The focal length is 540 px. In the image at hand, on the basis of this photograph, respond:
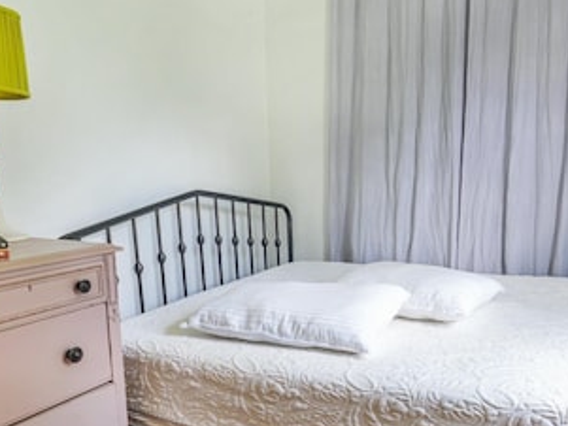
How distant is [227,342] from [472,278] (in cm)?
101

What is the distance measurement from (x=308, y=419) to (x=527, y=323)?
33.4 inches

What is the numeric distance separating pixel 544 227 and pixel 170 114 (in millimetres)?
1875

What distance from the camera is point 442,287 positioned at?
6.19 feet

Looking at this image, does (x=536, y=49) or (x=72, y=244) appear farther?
(x=536, y=49)

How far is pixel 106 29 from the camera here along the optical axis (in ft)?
7.68

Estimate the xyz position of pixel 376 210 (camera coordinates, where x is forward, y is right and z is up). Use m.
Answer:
(2.95, 0.52, 0.01)

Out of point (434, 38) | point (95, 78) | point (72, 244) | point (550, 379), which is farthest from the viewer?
point (434, 38)

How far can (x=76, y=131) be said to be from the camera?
221 cm

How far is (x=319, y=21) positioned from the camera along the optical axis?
3173mm

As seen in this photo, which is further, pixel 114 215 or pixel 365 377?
pixel 114 215

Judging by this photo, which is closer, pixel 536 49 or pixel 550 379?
pixel 550 379

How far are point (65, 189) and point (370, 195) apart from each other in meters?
1.51

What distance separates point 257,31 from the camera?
3.27 metres

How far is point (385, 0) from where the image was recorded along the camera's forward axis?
2.89 meters

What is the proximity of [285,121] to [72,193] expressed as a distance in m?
1.46

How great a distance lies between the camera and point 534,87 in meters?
2.51

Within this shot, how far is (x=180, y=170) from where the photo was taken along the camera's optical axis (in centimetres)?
270

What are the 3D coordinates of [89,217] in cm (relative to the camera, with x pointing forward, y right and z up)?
(225, -74, -3)

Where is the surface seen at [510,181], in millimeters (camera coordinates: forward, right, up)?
(2561, 1133, 155)

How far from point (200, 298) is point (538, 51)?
1934mm

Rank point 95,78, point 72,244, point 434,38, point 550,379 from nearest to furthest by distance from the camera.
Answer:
point 550,379 < point 72,244 < point 95,78 < point 434,38

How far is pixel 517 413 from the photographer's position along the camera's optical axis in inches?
45.3
